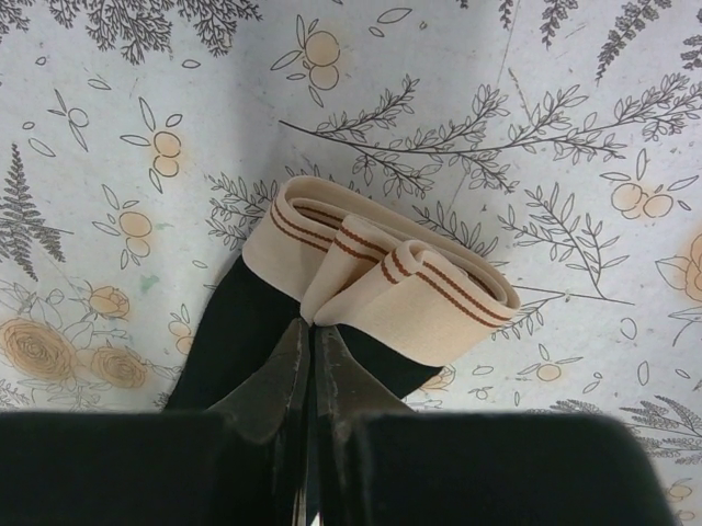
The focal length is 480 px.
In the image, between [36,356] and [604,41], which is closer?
[604,41]

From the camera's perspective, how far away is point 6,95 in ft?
0.495

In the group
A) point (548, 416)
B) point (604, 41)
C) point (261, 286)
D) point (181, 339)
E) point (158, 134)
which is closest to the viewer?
point (548, 416)

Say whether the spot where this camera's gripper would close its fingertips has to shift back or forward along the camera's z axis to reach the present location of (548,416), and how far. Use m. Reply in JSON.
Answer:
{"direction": "back", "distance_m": 0.113}

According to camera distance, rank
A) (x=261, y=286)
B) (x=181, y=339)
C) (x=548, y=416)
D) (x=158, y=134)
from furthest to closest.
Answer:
(x=181, y=339) → (x=261, y=286) → (x=158, y=134) → (x=548, y=416)

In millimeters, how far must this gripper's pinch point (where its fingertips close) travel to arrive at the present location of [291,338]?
27

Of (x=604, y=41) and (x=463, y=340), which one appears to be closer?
(x=604, y=41)

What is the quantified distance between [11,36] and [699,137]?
0.210 metres

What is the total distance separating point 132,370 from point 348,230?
0.467 feet

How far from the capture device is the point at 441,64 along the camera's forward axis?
0.453 ft

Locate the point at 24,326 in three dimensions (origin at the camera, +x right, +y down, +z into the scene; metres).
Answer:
(-0.151, 0.029, 0.207)

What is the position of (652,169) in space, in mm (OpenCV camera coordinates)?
(91, -28, 150)

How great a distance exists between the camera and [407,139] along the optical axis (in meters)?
0.150

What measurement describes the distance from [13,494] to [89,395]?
233 mm

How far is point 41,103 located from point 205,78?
0.060 meters

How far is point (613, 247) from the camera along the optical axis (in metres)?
0.164

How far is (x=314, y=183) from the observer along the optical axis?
15.2cm

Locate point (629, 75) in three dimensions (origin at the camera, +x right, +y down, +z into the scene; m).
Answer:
(0.077, -0.052, 0.137)

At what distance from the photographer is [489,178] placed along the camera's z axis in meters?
0.155

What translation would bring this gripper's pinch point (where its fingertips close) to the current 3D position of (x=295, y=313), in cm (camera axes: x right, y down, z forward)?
(-1.0, 0.0, 3.5)

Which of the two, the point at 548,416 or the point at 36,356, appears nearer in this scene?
the point at 548,416

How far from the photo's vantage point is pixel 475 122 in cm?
14.6

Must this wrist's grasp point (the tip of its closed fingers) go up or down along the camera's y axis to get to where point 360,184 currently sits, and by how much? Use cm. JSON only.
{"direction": "up", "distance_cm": 4.6}

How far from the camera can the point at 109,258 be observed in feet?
0.600

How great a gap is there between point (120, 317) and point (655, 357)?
21.7cm

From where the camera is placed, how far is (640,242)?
0.534 ft

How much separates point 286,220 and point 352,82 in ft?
0.150
